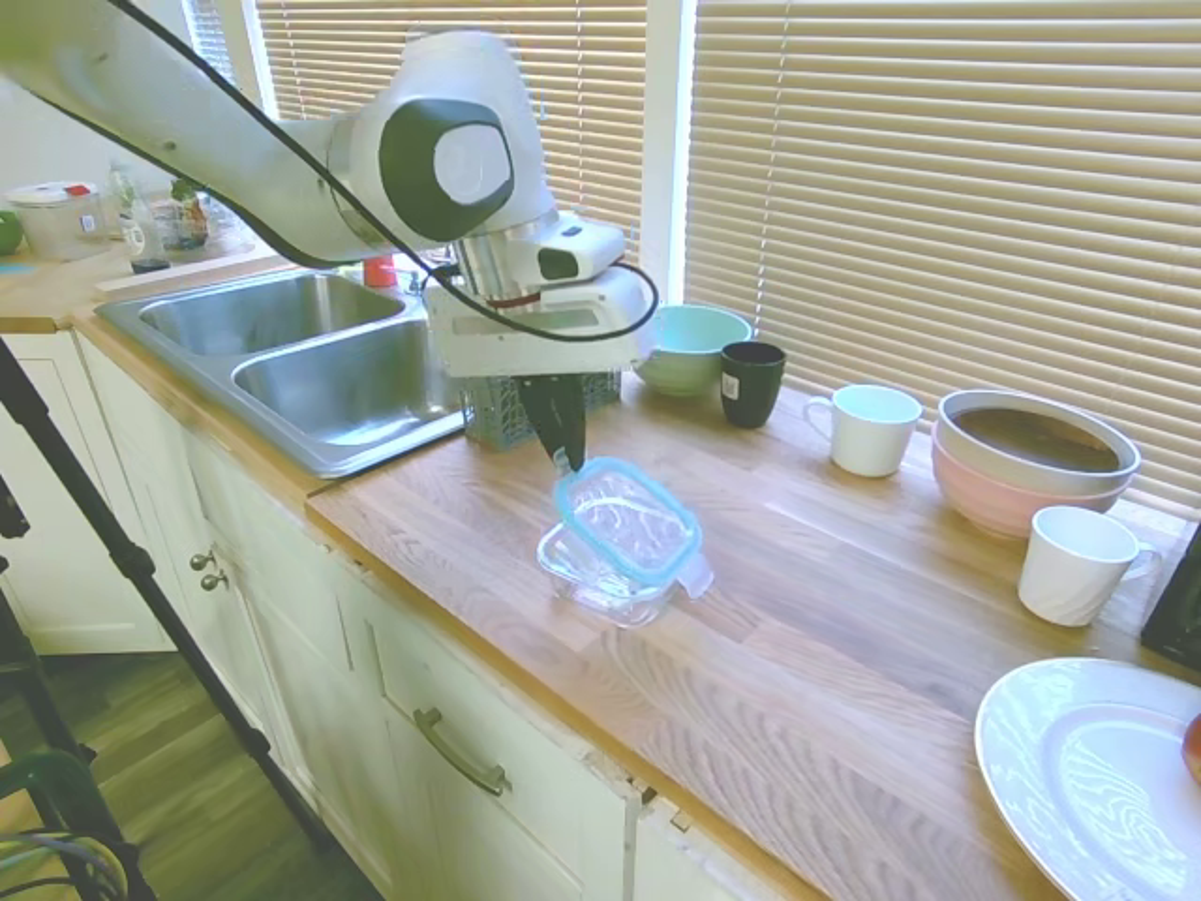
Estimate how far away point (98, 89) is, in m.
0.366
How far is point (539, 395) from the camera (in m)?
0.638
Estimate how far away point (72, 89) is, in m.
0.353
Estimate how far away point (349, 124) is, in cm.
45.4
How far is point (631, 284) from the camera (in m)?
0.558
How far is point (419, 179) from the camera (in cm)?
44.2
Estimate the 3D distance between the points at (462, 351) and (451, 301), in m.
0.046
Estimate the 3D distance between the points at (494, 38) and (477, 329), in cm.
21.7
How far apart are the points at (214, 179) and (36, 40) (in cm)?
16.1
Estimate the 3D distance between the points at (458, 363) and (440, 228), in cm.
19.7
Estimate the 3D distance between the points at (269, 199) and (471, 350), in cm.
19.8
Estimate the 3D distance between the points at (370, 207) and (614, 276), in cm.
17.9
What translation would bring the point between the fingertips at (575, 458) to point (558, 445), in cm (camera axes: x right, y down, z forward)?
-1.4, -1.2, -1.4
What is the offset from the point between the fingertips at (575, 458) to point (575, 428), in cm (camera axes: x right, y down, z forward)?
0.1, -2.6, -2.7
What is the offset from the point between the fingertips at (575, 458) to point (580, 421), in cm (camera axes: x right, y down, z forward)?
0.6, -3.3, -1.9
